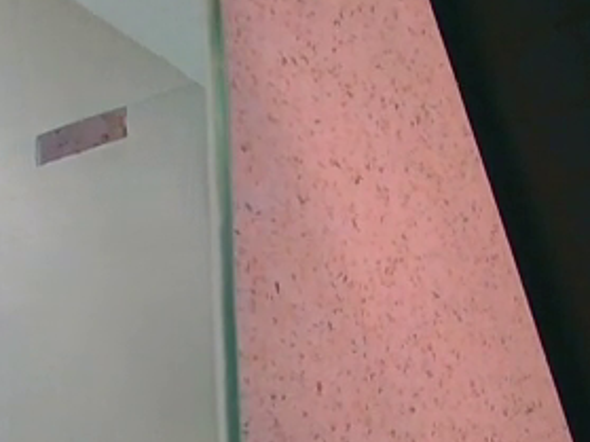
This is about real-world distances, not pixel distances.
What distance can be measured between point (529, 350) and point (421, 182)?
0.117 m

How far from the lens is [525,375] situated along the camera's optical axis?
16.74 inches

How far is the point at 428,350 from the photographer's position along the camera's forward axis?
0.357 metres

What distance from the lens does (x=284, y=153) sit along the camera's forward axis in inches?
12.09

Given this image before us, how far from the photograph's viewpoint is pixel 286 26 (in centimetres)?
32.5

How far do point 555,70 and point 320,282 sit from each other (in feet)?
0.636

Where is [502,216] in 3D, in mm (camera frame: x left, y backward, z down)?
(-111, -458, -1)

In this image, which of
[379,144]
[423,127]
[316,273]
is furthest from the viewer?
[423,127]

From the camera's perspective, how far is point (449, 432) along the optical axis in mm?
356

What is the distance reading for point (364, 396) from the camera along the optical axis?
0.314 m

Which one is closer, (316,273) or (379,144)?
(316,273)

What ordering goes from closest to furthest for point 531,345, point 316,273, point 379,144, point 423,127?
point 316,273 < point 379,144 < point 423,127 < point 531,345

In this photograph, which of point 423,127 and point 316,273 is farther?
point 423,127

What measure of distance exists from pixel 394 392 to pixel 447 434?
0.138ft

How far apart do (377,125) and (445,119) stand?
63mm

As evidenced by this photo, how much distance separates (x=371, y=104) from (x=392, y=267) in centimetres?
6.9

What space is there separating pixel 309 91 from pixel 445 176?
0.101 metres

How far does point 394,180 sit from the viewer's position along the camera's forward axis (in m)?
0.363

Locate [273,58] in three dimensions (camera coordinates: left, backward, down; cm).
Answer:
(0.8, -31.5, -5.9)

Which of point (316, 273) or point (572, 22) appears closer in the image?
point (316, 273)

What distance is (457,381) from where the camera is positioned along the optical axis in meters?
0.371

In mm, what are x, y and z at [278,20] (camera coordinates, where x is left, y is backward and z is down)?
(7, -322, -74)

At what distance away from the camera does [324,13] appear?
349 mm
